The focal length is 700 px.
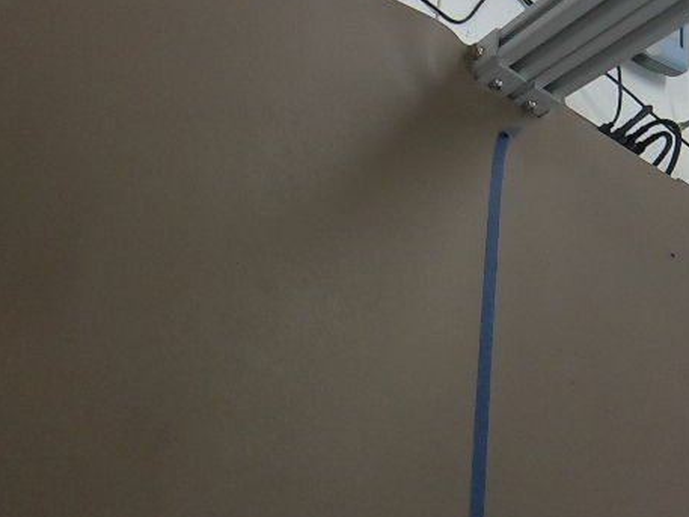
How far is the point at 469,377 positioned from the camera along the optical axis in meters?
0.398

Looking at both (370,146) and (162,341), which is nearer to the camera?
(162,341)

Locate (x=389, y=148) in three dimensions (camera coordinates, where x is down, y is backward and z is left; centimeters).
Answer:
(-6.6, -42.0, -2.7)

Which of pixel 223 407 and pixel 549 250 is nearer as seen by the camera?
pixel 223 407

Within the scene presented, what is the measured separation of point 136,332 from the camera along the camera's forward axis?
0.302m

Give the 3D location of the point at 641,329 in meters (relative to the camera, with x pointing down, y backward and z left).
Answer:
(0.050, -0.500, -0.209)

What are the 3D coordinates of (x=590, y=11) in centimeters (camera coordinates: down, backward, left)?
(-14.8, -41.6, -14.7)

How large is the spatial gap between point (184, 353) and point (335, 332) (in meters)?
0.081

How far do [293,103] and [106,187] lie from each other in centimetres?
12.2

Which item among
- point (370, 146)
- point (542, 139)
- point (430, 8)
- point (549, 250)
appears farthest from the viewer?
point (430, 8)

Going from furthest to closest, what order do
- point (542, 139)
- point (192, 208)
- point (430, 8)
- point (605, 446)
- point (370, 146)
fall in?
point (430, 8)
point (542, 139)
point (605, 446)
point (370, 146)
point (192, 208)

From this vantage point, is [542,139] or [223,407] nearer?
[223,407]

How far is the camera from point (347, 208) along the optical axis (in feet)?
1.271

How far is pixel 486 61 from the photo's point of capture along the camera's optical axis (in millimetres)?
468

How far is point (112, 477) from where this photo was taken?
27.9cm

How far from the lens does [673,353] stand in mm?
512

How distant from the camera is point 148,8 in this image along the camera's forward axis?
0.356 meters

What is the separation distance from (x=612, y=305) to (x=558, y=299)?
5.5cm

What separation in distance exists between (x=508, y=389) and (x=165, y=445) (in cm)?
20.7

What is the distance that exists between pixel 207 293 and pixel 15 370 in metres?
0.088

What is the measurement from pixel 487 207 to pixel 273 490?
22.9 cm

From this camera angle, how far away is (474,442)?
0.386m

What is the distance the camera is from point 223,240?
339 millimetres
